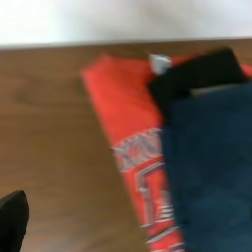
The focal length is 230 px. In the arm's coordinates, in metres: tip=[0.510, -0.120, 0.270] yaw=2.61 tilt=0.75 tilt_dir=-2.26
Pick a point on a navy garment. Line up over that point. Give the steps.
Navy garment: pixel (231, 154)
Spot straight below the gripper: (113, 200)
Gap right in the picture ≈ 0.181 m
Gap up in the picture ≈ 0.069 m
Picture right, in the arm's axes = (cos(yaw), sin(yaw)) = (cos(2.61), sin(2.61)) = (-0.862, 0.507)
Picture up, in the arm's axes = (-sin(yaw), cos(yaw)) = (-0.507, -0.862)
Move = gap right × picture right + gap up × picture up = 0.181 × (-0.862, 0.507) + 0.069 × (-0.507, -0.862) = (-0.191, 0.032) m
New position = tip + move = (0.510, -0.120) + (-0.191, 0.032) = (0.319, -0.088) m
Distance to move = √((-0.191)² + 0.032²) = 0.194 m
Already lined up (within 0.02 m)? 0.194 ≥ 0.02, so no
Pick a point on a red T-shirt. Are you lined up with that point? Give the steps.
Red T-shirt: pixel (127, 119)
Spot straight below the gripper: (113, 200)
Gap right in the picture ≈ 0.016 m
Gap up in the picture ≈ 0.128 m
Picture right, in the arm's axes = (cos(yaw), sin(yaw)) = (cos(2.61), sin(2.61)) = (-0.862, 0.507)
Picture up, in the arm's axes = (-sin(yaw), cos(yaw)) = (-0.507, -0.862)
Move = gap right × picture right + gap up × picture up = 0.016 × (-0.862, 0.507) + 0.128 × (-0.507, -0.862) = (-0.079, -0.102) m
New position = tip + move = (0.510, -0.120) + (-0.079, -0.102) = (0.431, -0.222) m
Distance to move = √((-0.079)² + (-0.102)²) = 0.129 m
Lined up (within 0.02 m)? 0.129 ≥ 0.02, so no
